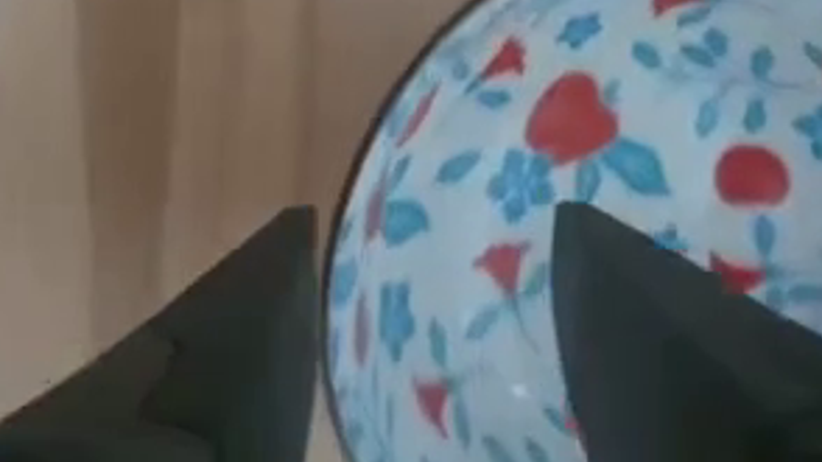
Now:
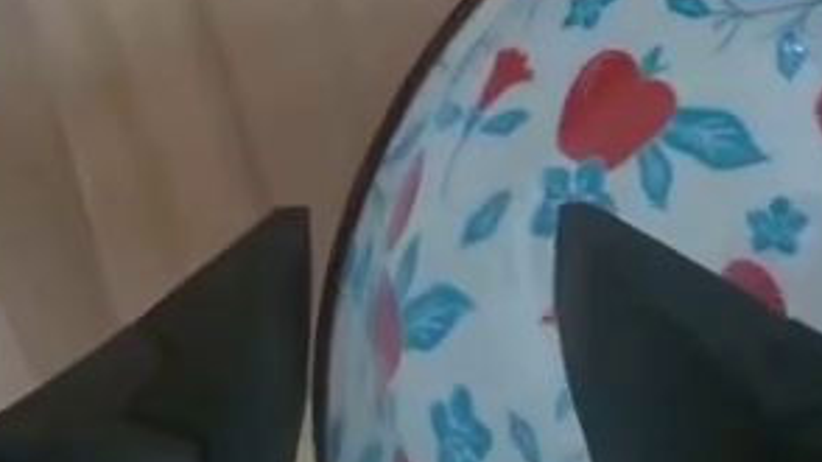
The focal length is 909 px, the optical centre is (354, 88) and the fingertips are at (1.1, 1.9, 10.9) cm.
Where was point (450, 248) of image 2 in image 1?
[428, 177]
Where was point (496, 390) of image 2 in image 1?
[430, 296]
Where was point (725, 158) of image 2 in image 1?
[641, 183]
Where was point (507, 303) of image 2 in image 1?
[452, 237]
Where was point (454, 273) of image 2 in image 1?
[425, 197]
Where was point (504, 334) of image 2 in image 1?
[444, 258]
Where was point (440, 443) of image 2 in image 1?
[382, 312]
